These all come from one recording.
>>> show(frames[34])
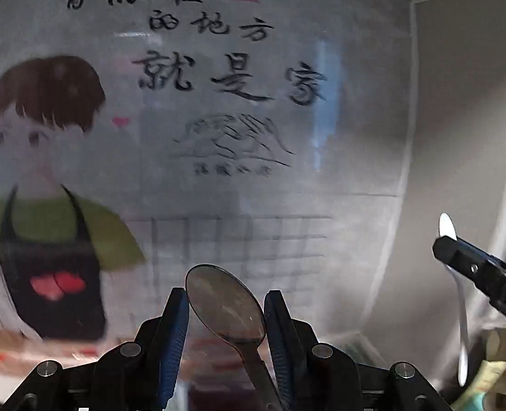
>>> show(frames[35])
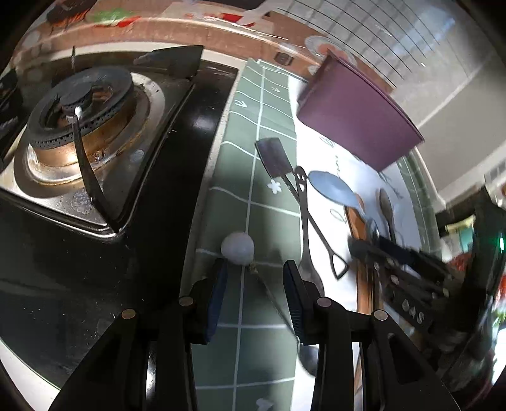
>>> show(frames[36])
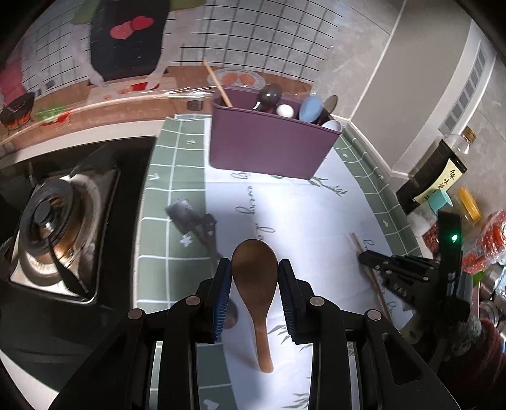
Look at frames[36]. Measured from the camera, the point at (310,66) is 0.309 m away.
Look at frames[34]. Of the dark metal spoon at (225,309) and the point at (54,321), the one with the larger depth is the point at (54,321).
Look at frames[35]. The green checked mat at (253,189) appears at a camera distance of 0.160 m.
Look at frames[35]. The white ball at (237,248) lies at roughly 0.122 m from the camera.
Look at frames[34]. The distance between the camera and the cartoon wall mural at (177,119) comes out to 0.298 m.
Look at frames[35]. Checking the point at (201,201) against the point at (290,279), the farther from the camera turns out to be the point at (201,201).
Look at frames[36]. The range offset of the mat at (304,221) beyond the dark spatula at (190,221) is 0.042 m.
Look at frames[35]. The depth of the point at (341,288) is 0.156 m.
